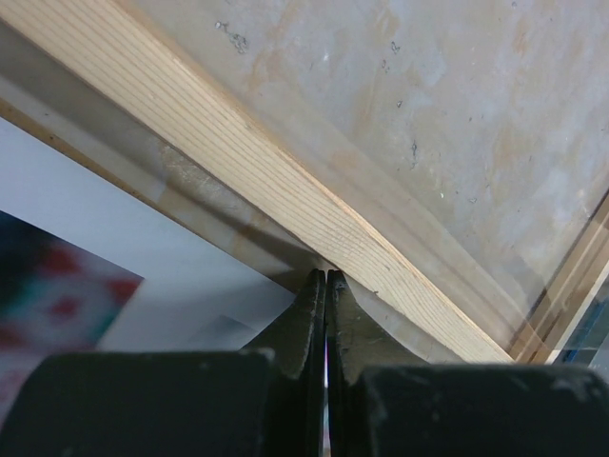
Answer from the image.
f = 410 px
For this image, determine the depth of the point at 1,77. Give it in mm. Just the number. 87
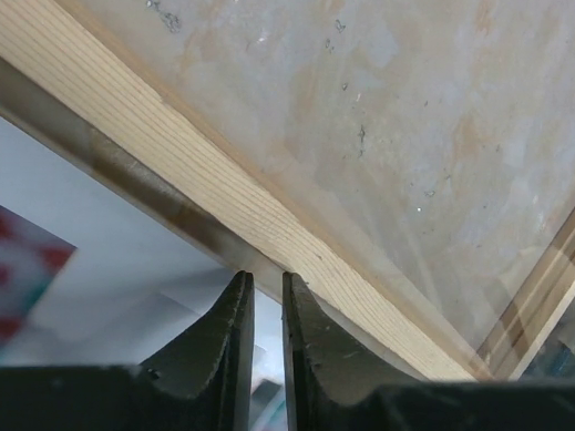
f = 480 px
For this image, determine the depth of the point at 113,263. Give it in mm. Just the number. 127
